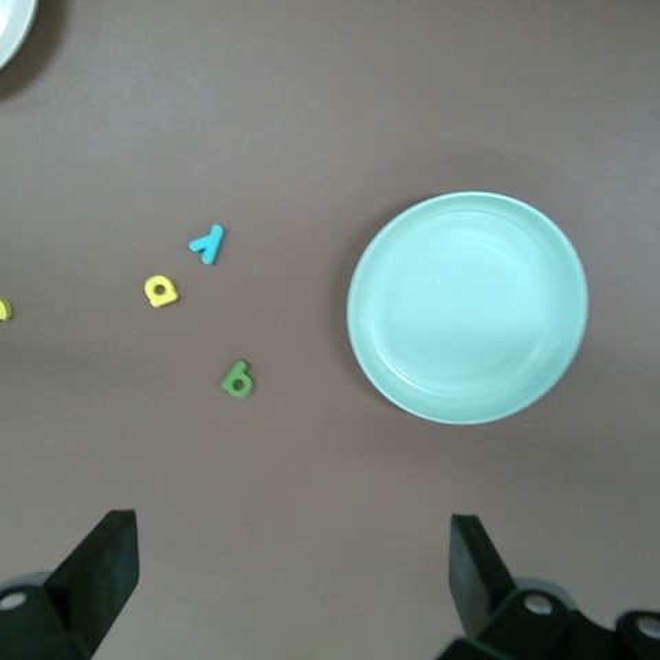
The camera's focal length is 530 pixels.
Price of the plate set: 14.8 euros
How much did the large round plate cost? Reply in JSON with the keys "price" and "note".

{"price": null, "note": "The price can't be told from the photo."}

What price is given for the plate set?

The plate set is priced at 14.8 euros.

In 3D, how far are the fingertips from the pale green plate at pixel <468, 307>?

Around 33.7 cm to the pale green plate at pixel <468, 307>.

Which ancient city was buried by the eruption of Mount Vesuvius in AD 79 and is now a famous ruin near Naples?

The city was Pompeii.

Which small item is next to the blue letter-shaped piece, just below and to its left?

A small yellow letter-shaped piece is just below and to the left of the blue one.

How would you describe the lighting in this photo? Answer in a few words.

Soft and fairly dim

